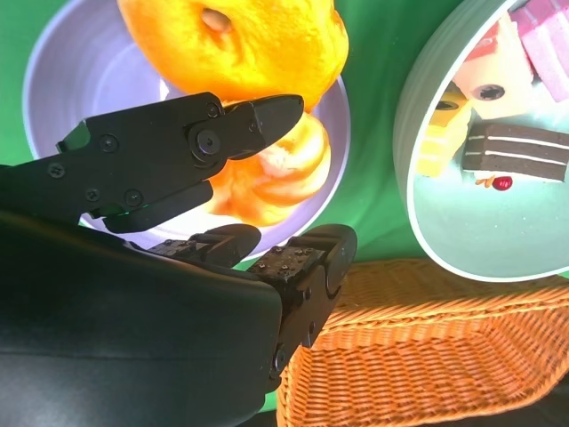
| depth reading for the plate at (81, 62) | 7.9 inches |
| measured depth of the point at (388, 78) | 9.3 inches |
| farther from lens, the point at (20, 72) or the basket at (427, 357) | the basket at (427, 357) |
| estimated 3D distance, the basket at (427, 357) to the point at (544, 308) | 6.5 inches |
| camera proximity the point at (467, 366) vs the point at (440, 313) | the point at (440, 313) |
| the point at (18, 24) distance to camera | 7.6 inches |
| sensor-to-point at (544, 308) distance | 10.7 inches |
